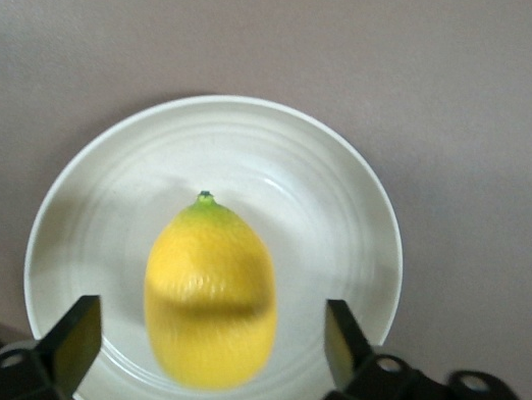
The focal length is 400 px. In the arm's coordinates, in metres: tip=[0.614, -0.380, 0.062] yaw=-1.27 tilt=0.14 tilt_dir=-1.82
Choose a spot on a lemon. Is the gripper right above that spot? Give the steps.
Lemon: at (210, 293)
Spot straight below the gripper: (213, 319)
Error right in the picture ≈ -0.002 m
Error up in the picture ≈ 0.012 m
Picture right, in the arm's axes = (cos(yaw), sin(yaw)) = (cos(-1.27), sin(-1.27)) = (0.296, -0.955)
Picture up, in the arm's axes = (-sin(yaw), cos(yaw)) = (0.955, 0.296)
Move = error right * picture right + error up * picture up = -0.002 * (0.296, -0.955) + 0.012 * (0.955, 0.296) = (0.011, 0.005) m
Goal = tip + move = (0.614, -0.380) + (0.011, 0.005) = (0.625, -0.375) m
Length of the move = sqrt(0.011^2 + 0.005^2) = 0.012 m
Lined up (within 0.02 m)? 0.012 < 0.02, so yes
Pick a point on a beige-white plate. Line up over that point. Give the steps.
Beige-white plate: at (317, 186)
Spot straight below the gripper: (213, 319)
Error right in the picture ≈ 0.060 m
Error up in the picture ≈ 0.043 m
Picture right, in the arm's axes = (cos(yaw), sin(yaw)) = (cos(-1.27), sin(-1.27)) = (0.296, -0.955)
Picture up, in the arm's axes = (-sin(yaw), cos(yaw)) = (0.955, 0.296)
Move = error right * picture right + error up * picture up = 0.060 * (0.296, -0.955) + 0.043 * (0.955, 0.296) = (0.059, -0.045) m
Goal = tip + move = (0.614, -0.380) + (0.059, -0.045) = (0.673, -0.425) m
Length of the move = sqrt(0.059^2 + (-0.045)^2) = 0.074 m
Lined up before the move (within 0.02 m)? 0.074 >= 0.02, so no
